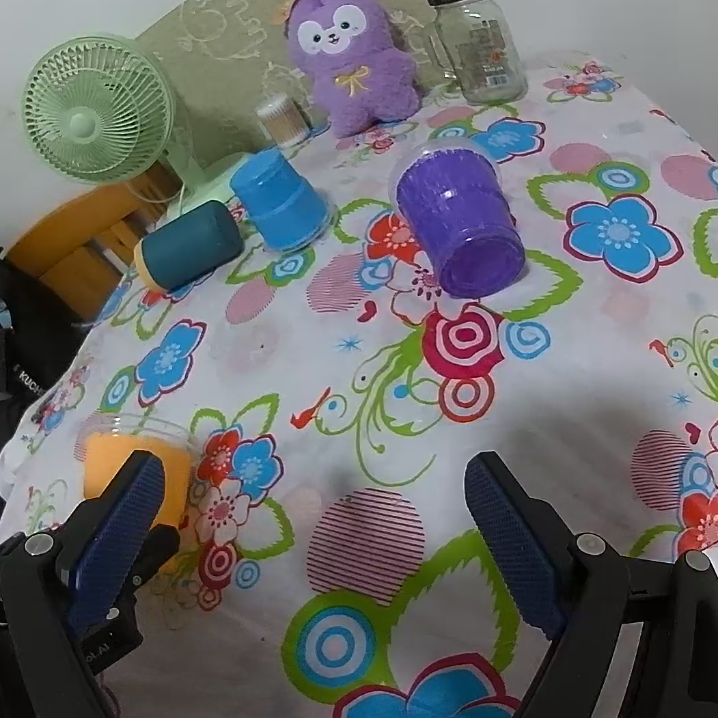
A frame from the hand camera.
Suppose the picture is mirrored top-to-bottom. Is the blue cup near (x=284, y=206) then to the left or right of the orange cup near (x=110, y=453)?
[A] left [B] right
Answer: B
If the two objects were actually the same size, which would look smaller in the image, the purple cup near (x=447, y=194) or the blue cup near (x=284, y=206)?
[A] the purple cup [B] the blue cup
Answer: B
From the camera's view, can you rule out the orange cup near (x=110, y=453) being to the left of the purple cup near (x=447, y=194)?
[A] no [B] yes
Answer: A
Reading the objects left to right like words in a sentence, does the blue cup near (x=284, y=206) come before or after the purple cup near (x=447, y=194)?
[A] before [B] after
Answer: A
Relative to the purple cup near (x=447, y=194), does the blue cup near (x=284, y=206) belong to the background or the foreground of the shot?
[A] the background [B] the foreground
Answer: A
